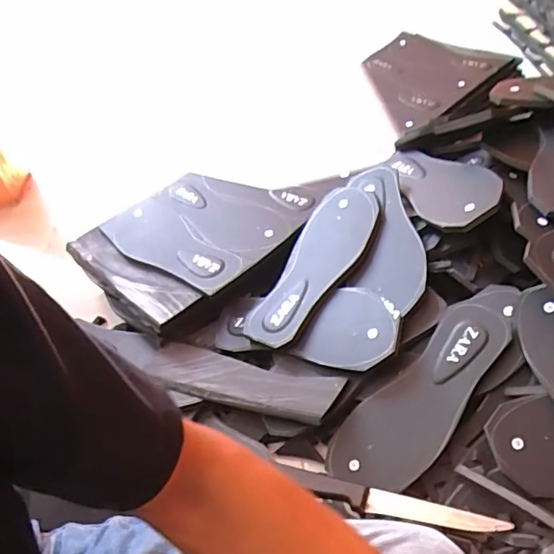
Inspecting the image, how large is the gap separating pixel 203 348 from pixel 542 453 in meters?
0.421

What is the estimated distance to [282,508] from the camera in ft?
1.044

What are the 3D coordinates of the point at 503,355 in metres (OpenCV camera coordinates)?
(0.245, 0.084, 0.541)

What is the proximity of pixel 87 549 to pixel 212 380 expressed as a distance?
0.777ft

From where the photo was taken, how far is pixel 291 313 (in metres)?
0.648

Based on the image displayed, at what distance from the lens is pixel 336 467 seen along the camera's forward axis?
21.75 inches

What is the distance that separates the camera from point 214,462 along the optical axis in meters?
0.319

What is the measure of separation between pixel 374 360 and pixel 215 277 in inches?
10.03

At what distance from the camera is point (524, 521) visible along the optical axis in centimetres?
46.6

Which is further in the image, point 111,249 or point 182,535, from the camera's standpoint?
point 111,249

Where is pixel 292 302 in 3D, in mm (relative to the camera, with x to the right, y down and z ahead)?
(20, 32, 658)

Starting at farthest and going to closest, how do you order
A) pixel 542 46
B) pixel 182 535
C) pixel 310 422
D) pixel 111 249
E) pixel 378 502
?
pixel 542 46 > pixel 111 249 > pixel 310 422 > pixel 378 502 > pixel 182 535

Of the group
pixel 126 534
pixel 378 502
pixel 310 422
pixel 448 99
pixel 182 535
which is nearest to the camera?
pixel 182 535

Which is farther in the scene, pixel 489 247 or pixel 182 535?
pixel 489 247

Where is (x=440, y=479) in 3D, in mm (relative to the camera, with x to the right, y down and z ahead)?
(172, 213, 523)

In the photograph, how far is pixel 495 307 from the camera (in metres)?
0.562

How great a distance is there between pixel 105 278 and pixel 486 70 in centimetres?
76.6

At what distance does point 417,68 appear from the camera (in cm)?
103.8

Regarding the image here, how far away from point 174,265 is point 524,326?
1.517 feet

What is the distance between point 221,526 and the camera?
312 mm

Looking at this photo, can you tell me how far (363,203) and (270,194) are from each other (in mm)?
166

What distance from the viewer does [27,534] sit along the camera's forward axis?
0.323 metres

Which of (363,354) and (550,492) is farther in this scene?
(363,354)
